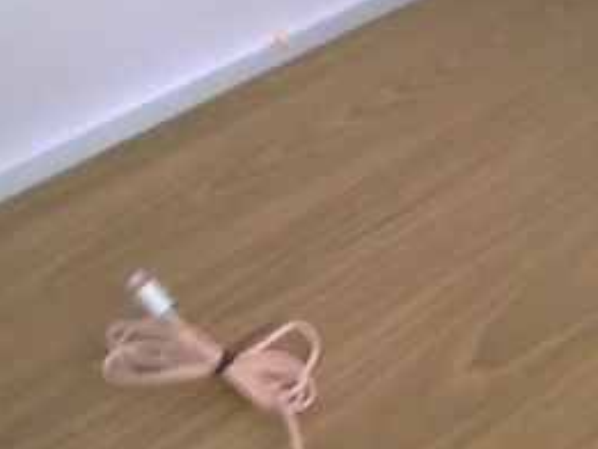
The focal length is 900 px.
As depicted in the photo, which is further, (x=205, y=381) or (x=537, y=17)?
(x=537, y=17)

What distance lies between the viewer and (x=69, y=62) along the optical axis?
0.493m

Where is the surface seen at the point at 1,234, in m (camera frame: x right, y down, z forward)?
(-0.151, 0.006, 0.470)

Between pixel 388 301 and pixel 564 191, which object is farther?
pixel 564 191

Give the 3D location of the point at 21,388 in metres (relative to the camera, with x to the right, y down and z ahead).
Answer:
(-0.126, 0.075, 0.411)

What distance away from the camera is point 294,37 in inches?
22.76

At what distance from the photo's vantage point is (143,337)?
0.422 m

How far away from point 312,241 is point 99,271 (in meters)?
0.108

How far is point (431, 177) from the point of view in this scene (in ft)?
1.633

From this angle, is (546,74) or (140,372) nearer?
(140,372)

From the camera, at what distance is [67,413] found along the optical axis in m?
0.402

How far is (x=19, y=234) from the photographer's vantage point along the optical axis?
0.470 m

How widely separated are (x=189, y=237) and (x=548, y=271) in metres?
0.185

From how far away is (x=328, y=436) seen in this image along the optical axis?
39.4 cm

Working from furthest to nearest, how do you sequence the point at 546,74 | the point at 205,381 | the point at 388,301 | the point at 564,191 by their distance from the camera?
the point at 546,74 → the point at 564,191 → the point at 388,301 → the point at 205,381

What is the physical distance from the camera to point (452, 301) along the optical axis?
0.442 metres

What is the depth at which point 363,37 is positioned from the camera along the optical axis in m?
0.576

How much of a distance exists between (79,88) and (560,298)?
0.280 metres

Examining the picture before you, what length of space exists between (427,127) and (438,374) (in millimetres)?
166

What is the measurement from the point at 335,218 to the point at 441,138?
0.282ft

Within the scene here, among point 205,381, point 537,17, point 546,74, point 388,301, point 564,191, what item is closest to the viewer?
point 205,381

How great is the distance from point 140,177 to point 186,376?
0.447 ft

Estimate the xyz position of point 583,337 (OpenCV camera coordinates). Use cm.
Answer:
(13.9, 5.5, 42.8)
